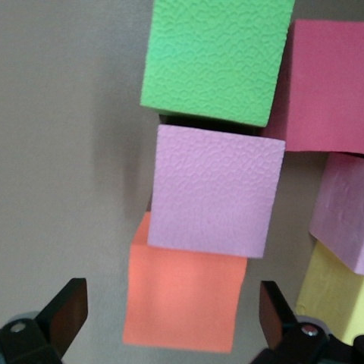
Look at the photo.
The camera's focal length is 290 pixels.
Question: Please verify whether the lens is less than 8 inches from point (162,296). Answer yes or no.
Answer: yes

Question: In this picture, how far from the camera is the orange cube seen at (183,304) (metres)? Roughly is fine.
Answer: 0.15

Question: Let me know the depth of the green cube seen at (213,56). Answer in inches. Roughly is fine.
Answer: 5

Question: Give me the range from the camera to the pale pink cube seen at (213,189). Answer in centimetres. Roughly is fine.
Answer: 14

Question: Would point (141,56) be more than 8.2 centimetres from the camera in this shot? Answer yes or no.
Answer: yes

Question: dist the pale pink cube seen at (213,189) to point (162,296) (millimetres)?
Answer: 63

